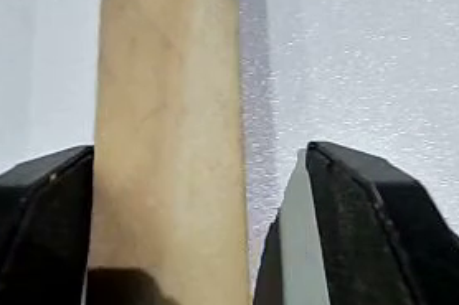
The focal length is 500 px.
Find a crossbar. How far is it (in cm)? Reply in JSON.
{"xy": [172, 7], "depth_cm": 10.2}
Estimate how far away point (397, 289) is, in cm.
6.1
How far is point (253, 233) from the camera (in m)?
0.10
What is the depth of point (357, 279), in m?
0.07
